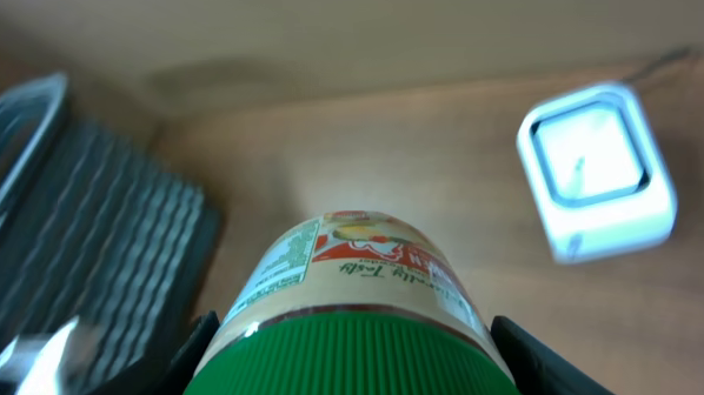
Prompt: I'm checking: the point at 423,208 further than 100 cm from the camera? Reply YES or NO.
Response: NO

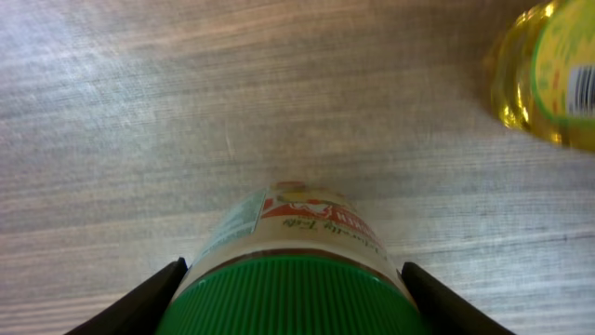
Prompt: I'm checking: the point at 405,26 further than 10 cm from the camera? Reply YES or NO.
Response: YES

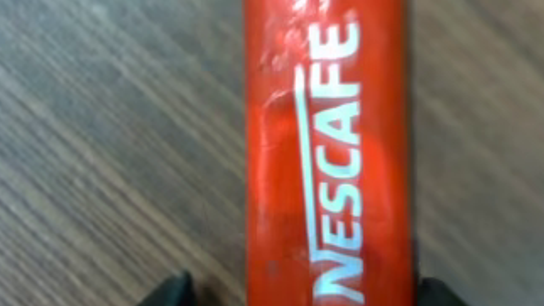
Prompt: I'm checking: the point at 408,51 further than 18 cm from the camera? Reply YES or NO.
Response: NO

